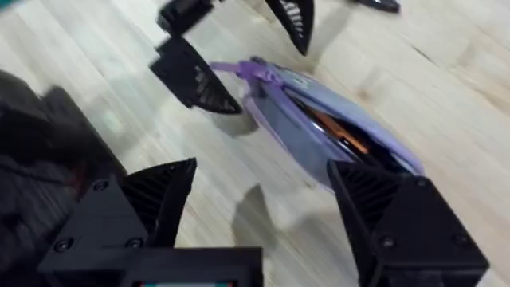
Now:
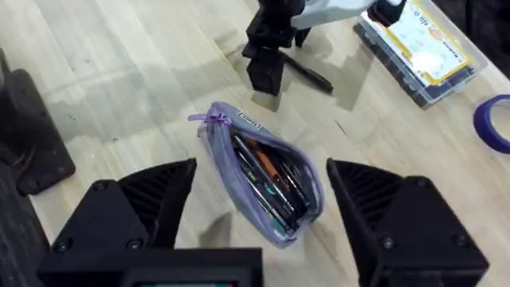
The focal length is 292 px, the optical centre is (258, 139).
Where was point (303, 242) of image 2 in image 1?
hidden
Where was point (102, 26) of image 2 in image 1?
[116, 17]
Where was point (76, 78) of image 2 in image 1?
[104, 78]
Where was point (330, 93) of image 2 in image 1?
[397, 12]
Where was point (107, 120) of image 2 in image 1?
[145, 115]
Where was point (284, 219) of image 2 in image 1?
hidden
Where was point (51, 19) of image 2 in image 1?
[69, 25]
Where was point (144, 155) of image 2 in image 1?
[191, 144]
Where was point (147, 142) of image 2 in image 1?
[190, 129]
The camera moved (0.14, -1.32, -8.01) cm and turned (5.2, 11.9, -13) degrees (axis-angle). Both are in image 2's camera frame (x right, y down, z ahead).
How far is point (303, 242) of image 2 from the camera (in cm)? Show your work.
Same point in image 1: hidden, so can't triangulate
Depth ≈ 41.9 cm
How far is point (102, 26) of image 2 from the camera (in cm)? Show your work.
Same point in image 1: (116, 17)
Lens distortion: small
With the camera's turn undone = (116, 17) rotated by (-5.2, -11.9, 13) degrees = (73, -4)
Parallax in y = -4 - 26 = -30 px
Pixels from centre = -4 - 139 = -143 px
Depth = (focal length · move down - pixels from centre · move ahead) / parallax = (292 · (-1.32) - (-143) · (-8.01)) / (-30) = (-385.44 - 1145.43) / (-30) = -1530.87 / (-30) = 51.0 cm
